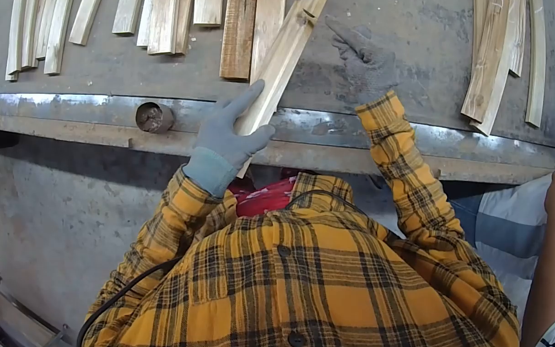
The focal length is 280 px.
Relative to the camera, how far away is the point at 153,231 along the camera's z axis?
1.039 feet

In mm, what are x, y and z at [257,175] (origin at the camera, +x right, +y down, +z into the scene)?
(-93, 8, 1326)

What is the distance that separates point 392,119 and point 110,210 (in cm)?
157.1

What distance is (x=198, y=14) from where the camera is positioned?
0.419 meters

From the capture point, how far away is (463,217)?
0.649 meters

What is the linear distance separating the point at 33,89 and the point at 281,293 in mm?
746

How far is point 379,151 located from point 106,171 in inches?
57.55

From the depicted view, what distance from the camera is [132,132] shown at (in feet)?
1.608

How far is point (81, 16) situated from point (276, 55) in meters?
0.476

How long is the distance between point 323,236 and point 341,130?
28.1cm

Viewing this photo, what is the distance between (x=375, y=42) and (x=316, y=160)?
233mm

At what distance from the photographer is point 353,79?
0.342 meters

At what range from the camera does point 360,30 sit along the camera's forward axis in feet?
1.073

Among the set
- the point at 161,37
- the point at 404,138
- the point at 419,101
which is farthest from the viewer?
the point at 419,101

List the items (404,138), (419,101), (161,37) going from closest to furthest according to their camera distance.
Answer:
(404,138) → (161,37) → (419,101)

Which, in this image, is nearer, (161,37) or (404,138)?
(404,138)

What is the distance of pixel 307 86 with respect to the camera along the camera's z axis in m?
0.469

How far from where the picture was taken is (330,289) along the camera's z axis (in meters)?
0.202

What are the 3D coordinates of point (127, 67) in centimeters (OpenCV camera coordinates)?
(-29.6, -20.4, 47.0)

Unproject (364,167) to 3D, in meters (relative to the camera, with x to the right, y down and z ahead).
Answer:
(0.159, -0.009, 0.495)

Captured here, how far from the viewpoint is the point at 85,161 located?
136.6cm

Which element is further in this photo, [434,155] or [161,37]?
[434,155]
